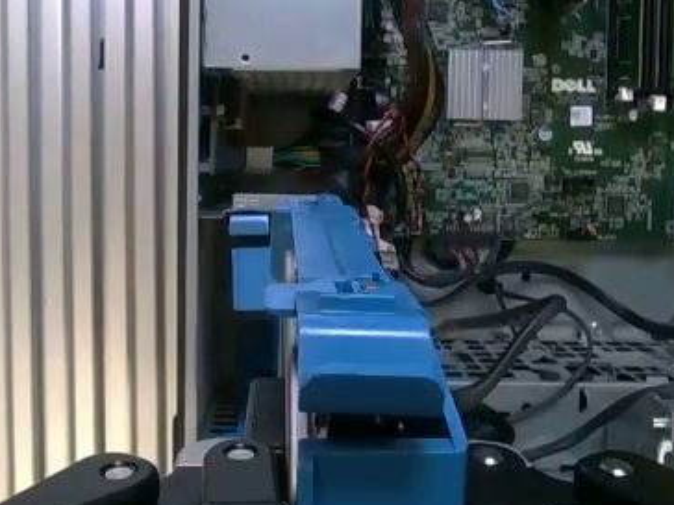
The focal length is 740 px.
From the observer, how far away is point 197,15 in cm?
27.6

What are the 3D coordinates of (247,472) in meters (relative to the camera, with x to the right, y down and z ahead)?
(-0.013, 0.032, 0.108)

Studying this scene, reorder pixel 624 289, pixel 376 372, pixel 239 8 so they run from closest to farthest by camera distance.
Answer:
pixel 376 372 < pixel 239 8 < pixel 624 289

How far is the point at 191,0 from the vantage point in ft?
0.904

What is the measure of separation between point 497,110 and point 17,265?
309 millimetres

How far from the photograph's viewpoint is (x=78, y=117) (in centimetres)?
44.4

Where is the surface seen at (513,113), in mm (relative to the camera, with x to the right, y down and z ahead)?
(102, -81, 430)

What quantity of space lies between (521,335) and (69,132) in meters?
0.310

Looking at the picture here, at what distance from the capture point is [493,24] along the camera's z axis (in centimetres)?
42.8

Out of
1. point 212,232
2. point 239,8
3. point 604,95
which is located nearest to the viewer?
point 239,8

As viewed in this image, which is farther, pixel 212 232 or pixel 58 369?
pixel 58 369

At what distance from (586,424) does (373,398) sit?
299mm

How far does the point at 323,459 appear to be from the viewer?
0.102 metres

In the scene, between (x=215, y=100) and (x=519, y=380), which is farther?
(x=519, y=380)

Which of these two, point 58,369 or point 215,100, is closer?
point 215,100

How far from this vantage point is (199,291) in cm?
29.1

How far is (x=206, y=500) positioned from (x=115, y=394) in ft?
1.284

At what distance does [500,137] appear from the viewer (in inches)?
17.25

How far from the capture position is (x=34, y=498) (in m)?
0.097

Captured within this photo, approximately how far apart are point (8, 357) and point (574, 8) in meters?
0.391

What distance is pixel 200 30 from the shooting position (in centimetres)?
28.0

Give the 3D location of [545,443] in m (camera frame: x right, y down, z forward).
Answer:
(0.102, 0.093, 0.380)

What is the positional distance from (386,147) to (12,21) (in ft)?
0.825
